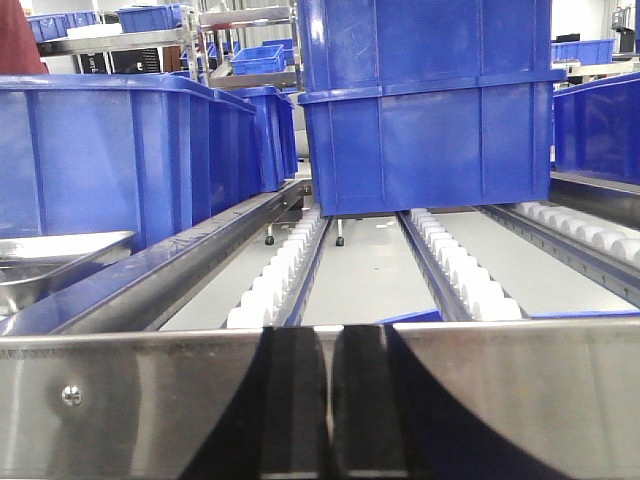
Camera distance of point (600,188)? -> Around 0.623 m.
Checking: how far is point (171,208) from my camera right now? -> Around 0.494 m.
Let me know the depth of point (145,257). -> Around 0.414 m.
